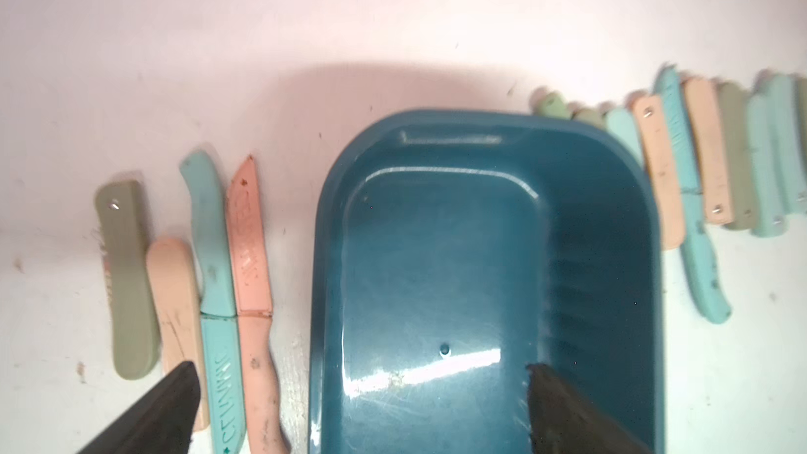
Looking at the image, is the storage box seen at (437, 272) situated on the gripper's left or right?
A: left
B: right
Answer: B
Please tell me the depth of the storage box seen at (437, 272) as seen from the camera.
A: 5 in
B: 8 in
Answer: B
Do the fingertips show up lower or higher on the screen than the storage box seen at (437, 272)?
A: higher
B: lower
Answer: B
